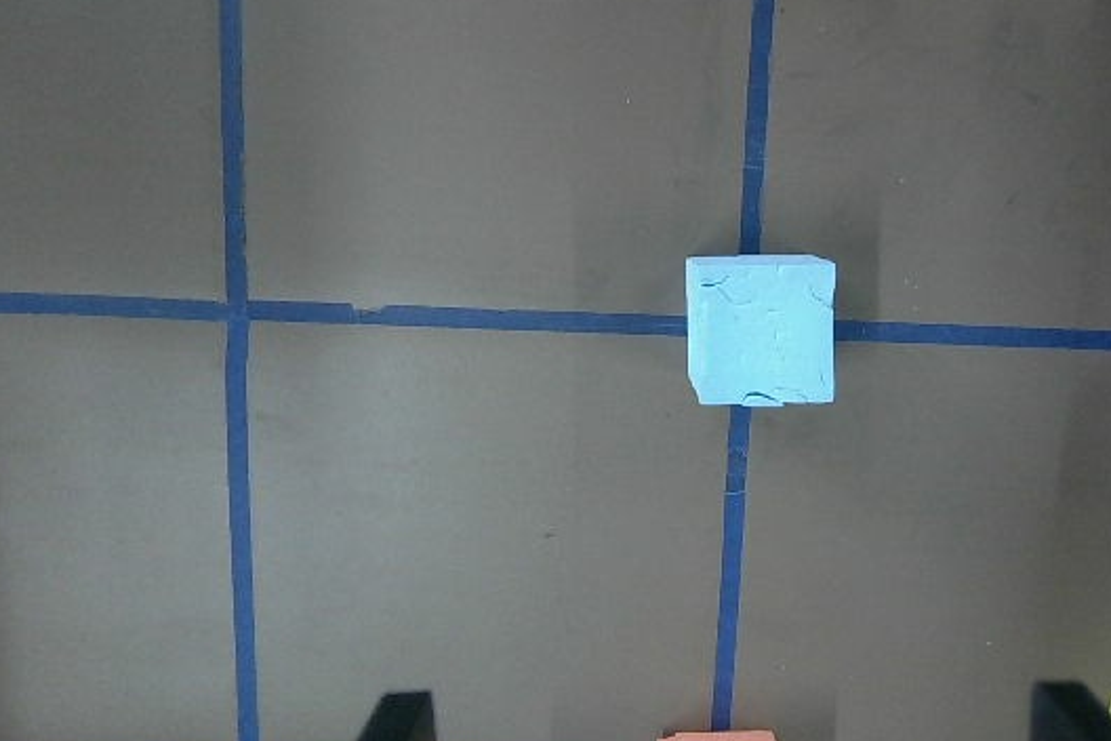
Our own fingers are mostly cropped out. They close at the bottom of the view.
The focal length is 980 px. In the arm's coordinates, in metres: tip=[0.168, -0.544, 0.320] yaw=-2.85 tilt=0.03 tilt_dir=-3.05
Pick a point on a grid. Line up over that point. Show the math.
Grid: at (741, 504)
Where the gripper would land: (661, 397)
Gap right in the image ≈ 0.039 m
Gap up in the image ≈ -0.057 m
Image right, in the arm's axes = (cos(yaw), sin(yaw)) = (cos(-2.85), sin(-2.85)) = (-0.958, -0.287)
Image up, in the arm's axes = (-sin(yaw), cos(yaw)) = (0.287, -0.958)
Move = gap right · image right + gap up · image up = 0.039 · (-0.958, -0.287) + (-0.057) · (0.287, -0.958) = (-0.054, 0.043) m
New position = tip + move = (0.168, -0.544) + (-0.054, 0.043) = (0.114, -0.501) m
Length of the move = √((-0.054)² + 0.043²) = 0.069 m
Lined up before the move (within 0.02 m)? 0.069 ≥ 0.02, so no
